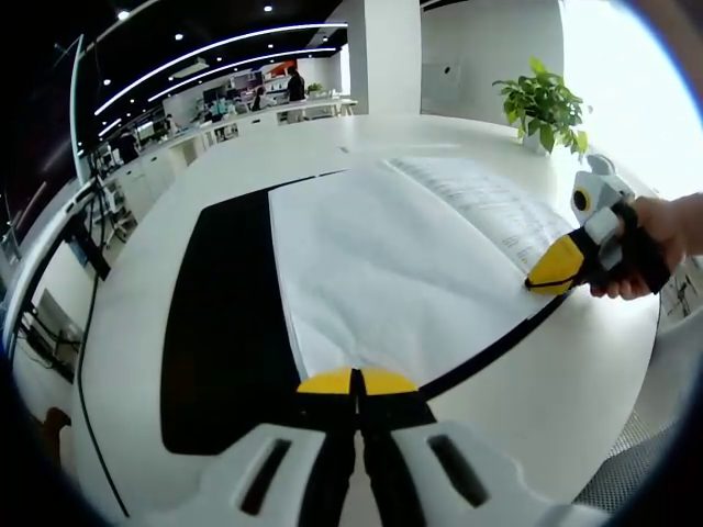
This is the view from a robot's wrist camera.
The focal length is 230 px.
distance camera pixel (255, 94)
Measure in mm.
roughly 3531 mm
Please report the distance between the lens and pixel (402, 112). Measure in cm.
roughly 248.5 cm
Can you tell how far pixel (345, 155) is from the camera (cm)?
roughly 40.8 cm
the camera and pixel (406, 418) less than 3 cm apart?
nope
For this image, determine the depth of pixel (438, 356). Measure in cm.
roughly 12.3 cm
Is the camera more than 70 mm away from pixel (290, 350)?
yep
